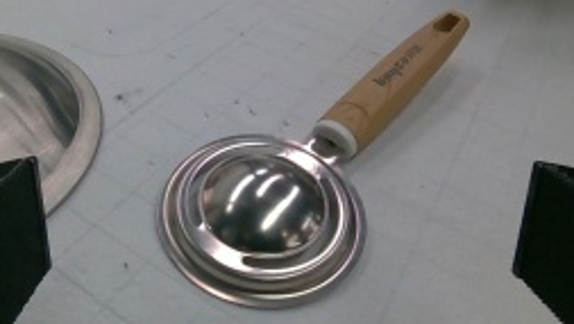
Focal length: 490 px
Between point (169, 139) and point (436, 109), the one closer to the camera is point (169, 139).
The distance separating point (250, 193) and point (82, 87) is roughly 9.4cm.
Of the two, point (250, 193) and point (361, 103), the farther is point (361, 103).
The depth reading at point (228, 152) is 19.7cm.
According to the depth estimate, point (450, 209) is 19.8cm from the camera.
